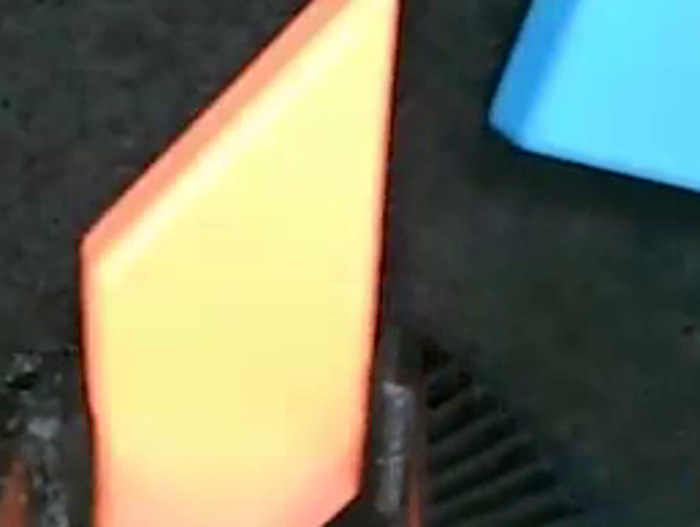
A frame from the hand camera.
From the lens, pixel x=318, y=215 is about 0.11 meters away.
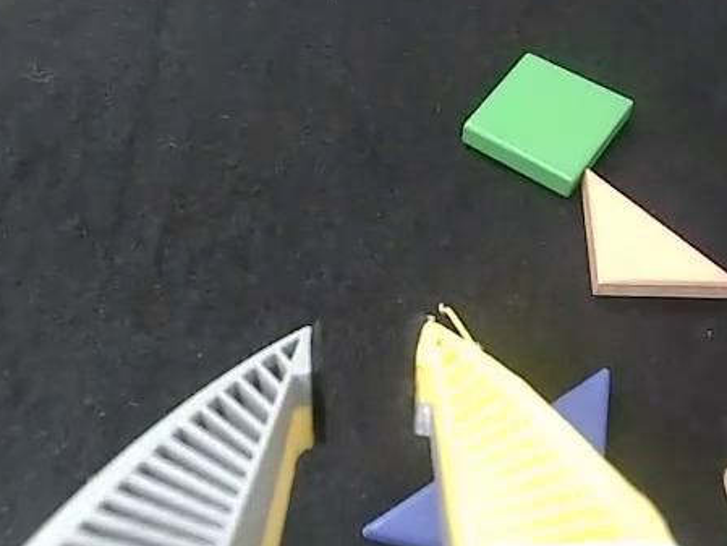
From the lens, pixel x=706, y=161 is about 0.21 meters away.
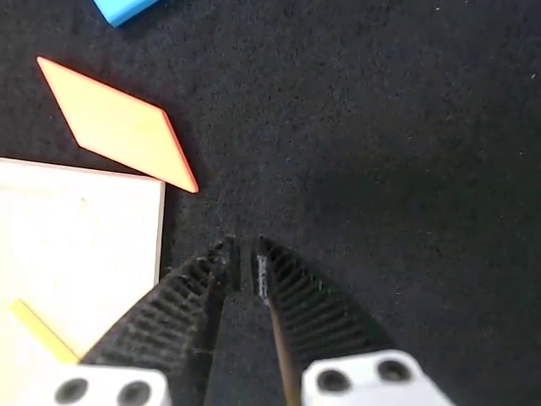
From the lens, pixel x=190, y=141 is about 0.16 meters away.
